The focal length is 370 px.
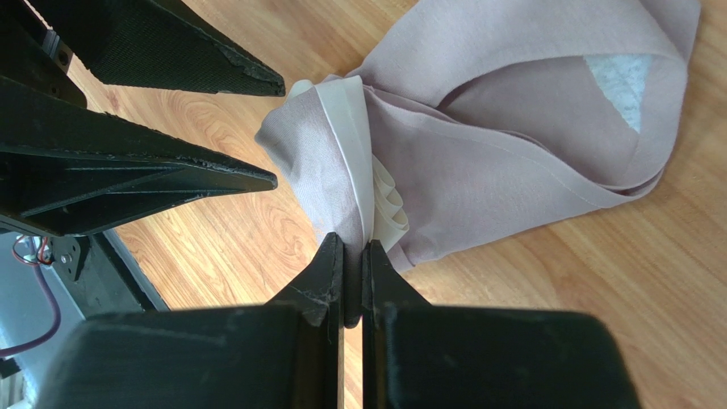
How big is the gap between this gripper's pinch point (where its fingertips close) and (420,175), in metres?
0.038

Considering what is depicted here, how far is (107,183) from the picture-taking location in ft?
0.380

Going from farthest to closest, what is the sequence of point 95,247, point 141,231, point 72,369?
point 95,247
point 141,231
point 72,369

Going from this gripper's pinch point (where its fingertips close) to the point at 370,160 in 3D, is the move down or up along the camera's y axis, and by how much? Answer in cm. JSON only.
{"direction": "up", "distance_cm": 3.2}

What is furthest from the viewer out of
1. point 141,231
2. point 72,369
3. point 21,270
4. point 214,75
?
point 21,270

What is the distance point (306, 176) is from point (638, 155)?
0.368ft

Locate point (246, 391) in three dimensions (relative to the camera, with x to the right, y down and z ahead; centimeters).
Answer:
(-0.9, 1.6, 3.0)

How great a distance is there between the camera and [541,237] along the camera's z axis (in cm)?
13.9

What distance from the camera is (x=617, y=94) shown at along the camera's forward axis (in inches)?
4.47

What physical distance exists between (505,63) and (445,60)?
2.1cm

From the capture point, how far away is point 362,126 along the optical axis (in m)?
0.128

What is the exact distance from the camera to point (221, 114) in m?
0.218

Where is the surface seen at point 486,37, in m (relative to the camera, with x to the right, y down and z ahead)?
(0.042, -0.055, 0.120)

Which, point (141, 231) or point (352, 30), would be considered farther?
point (141, 231)

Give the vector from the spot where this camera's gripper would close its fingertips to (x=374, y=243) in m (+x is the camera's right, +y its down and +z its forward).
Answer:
(0.006, -0.003, -0.019)

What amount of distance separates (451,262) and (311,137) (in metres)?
0.082

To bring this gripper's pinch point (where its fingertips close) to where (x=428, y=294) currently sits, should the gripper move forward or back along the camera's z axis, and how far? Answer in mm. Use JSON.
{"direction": "forward", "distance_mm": 23}

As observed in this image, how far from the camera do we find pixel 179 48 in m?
0.137

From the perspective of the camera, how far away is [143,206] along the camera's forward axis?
0.138 metres

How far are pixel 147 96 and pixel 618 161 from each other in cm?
27.6

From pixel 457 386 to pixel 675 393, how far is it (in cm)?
15.2

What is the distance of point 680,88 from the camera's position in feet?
0.344

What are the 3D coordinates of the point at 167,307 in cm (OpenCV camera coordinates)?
(-17.2, 9.4, 32.6)

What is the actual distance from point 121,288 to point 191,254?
0.139 meters

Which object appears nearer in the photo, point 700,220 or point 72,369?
point 72,369

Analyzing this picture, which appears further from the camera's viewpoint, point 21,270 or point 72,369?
point 21,270

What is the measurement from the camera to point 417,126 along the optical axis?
0.140 metres
